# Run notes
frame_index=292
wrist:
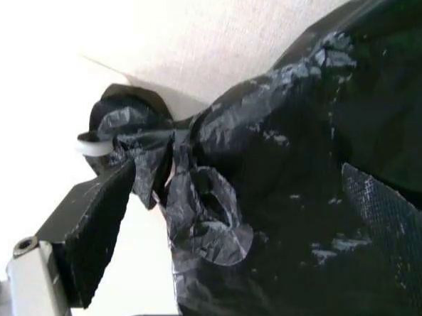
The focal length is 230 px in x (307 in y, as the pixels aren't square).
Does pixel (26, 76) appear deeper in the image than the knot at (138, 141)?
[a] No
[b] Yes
b
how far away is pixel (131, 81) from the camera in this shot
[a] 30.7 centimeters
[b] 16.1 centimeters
b
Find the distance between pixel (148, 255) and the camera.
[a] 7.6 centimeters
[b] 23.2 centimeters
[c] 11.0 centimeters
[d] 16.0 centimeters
b
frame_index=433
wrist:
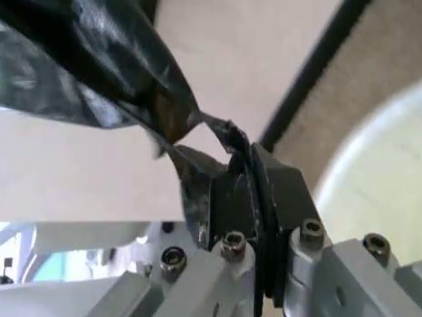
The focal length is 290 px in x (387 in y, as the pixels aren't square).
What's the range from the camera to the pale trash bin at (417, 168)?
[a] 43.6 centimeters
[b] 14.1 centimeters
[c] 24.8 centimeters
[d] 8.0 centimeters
c
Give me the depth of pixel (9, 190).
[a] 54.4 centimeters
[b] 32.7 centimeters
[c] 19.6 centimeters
a
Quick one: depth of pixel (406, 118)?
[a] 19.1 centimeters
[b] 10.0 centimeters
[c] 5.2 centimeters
a
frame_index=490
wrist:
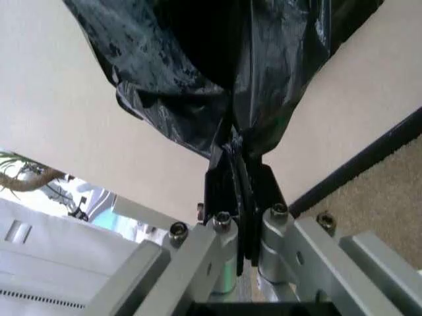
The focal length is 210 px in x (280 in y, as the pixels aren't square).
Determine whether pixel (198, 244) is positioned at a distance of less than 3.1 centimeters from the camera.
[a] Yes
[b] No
b
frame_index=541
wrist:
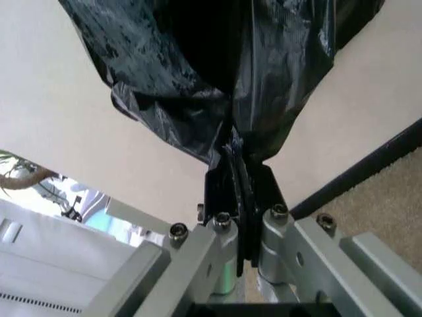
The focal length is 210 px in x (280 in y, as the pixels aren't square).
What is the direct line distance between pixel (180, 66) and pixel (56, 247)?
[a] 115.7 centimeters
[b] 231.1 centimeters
a
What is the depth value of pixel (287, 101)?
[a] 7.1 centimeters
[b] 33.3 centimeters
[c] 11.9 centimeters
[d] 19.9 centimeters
c
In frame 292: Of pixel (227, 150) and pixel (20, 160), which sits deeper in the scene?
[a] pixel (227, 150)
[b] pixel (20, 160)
b
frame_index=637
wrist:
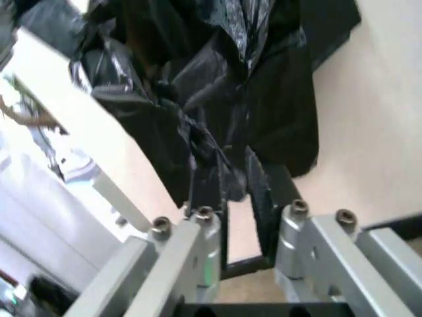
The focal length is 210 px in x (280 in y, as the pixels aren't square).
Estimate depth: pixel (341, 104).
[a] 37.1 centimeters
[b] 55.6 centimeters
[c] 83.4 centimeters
a
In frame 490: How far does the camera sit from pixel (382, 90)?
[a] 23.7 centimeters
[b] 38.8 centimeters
b
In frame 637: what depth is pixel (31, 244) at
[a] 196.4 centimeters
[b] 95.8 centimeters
b
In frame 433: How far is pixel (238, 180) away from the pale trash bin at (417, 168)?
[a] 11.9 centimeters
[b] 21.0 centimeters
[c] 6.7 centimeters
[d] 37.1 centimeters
b
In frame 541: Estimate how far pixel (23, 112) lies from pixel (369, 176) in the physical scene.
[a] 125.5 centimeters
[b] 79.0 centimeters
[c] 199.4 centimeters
b
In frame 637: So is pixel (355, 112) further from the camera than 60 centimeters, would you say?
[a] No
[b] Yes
a
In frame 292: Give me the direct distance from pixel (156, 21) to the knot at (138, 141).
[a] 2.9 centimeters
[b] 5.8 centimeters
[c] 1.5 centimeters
b
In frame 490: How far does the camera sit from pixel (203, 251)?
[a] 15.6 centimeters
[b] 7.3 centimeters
b
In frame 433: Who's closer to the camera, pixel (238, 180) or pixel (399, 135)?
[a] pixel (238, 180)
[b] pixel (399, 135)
a
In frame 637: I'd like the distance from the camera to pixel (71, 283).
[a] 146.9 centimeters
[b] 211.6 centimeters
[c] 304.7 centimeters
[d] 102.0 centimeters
d
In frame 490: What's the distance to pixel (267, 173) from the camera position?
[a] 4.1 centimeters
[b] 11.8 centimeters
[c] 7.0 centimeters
b
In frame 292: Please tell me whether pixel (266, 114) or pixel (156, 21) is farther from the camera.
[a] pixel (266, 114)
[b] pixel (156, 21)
b
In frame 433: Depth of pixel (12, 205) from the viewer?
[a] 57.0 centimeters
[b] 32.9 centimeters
a
